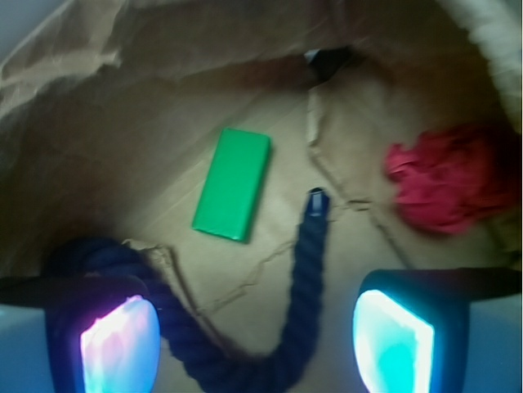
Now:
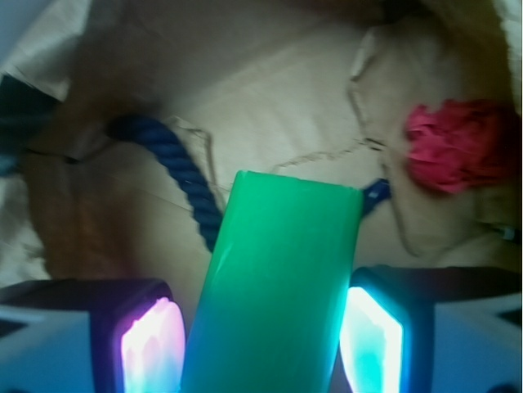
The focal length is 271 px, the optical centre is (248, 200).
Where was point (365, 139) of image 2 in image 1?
[348, 202]
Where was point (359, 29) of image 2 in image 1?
[298, 95]
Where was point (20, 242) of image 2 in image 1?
out of view
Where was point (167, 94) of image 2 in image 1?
[112, 217]
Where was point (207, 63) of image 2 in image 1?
[150, 171]
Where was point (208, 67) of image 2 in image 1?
[152, 175]
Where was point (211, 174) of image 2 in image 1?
[187, 298]
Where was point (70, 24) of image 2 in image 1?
out of view
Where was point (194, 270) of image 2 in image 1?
out of view
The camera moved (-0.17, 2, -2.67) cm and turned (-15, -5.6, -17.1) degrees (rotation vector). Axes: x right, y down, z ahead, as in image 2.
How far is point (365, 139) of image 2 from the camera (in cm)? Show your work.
In image 1: (348, 202)
Lens distortion: small
Without the rotation = (348, 202) rotated by (15, 5.6, 17.1) degrees = (387, 165)
Parallax in y = 165 - 139 = 26 px
Pixels from centre = 165 - 200 = -35 px
Depth = (focal length · move down - pixels from centre · move ahead) / parallax = (271 · 2 - (-35) · (-2.67)) / 26 = (542 - 93.45) / 26 = 448.55 / 26 = 17.3 cm
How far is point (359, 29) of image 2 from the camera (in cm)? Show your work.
In image 1: (298, 95)
Lens distortion: too large to triangulate
Depth by eye ≈ 16.9 cm
